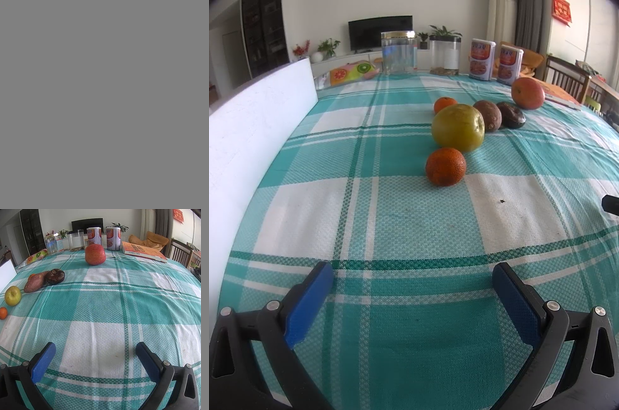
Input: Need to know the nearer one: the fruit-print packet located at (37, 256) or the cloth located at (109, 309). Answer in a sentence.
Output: The cloth sits closer.
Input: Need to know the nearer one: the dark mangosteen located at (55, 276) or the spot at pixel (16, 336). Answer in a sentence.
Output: The spot at pixel (16, 336) sits closer.
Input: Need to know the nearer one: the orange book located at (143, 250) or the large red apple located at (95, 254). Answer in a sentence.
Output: The large red apple sits closer.
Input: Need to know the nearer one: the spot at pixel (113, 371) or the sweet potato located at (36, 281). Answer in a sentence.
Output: The spot at pixel (113, 371) sits closer.
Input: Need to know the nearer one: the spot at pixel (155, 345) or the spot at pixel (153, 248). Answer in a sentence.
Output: The spot at pixel (155, 345) sits closer.
